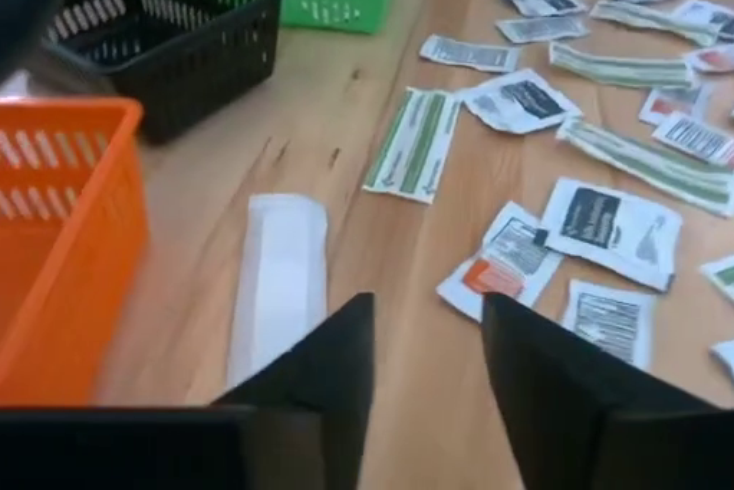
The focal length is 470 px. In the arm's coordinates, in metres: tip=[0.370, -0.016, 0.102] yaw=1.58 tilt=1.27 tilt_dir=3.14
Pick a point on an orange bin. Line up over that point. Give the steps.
Orange bin: pixel (26, 232)
Going straight down, the gripper lands at: (415, 449)
Gap right in the picture ≈ -0.164 m
Gap up in the picture ≈ 0.081 m
Picture right, in the arm's axes = (cos(yaw), sin(yaw)) = (cos(1.58), sin(1.58)) = (-0.009, 1.000)
Picture up, in the arm's axes = (-sin(yaw), cos(yaw)) = (-1.000, -0.009)
Move = gap right × picture right + gap up × picture up = -0.164 × (-0.009, 1.000) + 0.081 × (-1.000, -0.009) = (-0.080, -0.165) m
Target = tip + move = (0.370, -0.016) + (-0.080, -0.165) = (0.290, -0.181) m
Length of the move = √((-0.080)² + (-0.165)²) = 0.183 m
Lined up to begin with (within 0.02 m)? 0.183 ≥ 0.02, so no
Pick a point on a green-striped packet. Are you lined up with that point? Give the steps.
Green-striped packet: pixel (410, 142)
Going straight down, the gripper lands at: (415, 449)
Gap right in the picture ≈ 0.000 m
Gap up in the picture ≈ 0.150 m
Picture right, in the arm's axes = (cos(yaw), sin(yaw)) = (cos(1.58), sin(1.58)) = (-0.009, 1.000)
Picture up, in the arm's axes = (-sin(yaw), cos(yaw)) = (-1.000, -0.009)
Move = gap right × picture right + gap up × picture up = 0.000 × (-0.009, 1.000) + 0.150 × (-1.000, -0.009) = (-0.150, -0.001) m
Target = tip + move = (0.370, -0.016) + (-0.150, -0.001) = (0.220, -0.017) m
Length of the move = √((-0.150)² + (-0.001)²) = 0.150 m
Lined up (within 0.02 m)? 0.150 ≥ 0.02, so no
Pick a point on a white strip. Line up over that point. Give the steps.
White strip: pixel (279, 283)
Going straight down, the gripper lands at: (415, 449)
Gap right in the picture ≈ -0.052 m
Gap up in the picture ≈ 0.058 m
Picture right, in the arm's axes = (cos(yaw), sin(yaw)) = (cos(1.58), sin(1.58)) = (-0.009, 1.000)
Picture up, in the arm's axes = (-sin(yaw), cos(yaw)) = (-1.000, -0.009)
Move = gap right × picture right + gap up × picture up = -0.052 × (-0.009, 1.000) + 0.058 × (-1.000, -0.009) = (-0.058, -0.053) m
Target = tip + move = (0.370, -0.016) + (-0.058, -0.053) = (0.312, -0.069) m
Length of the move = √((-0.058)² + (-0.053)²) = 0.079 m
Lined up to begin with (within 0.02 m)? 0.079 ≥ 0.02, so no
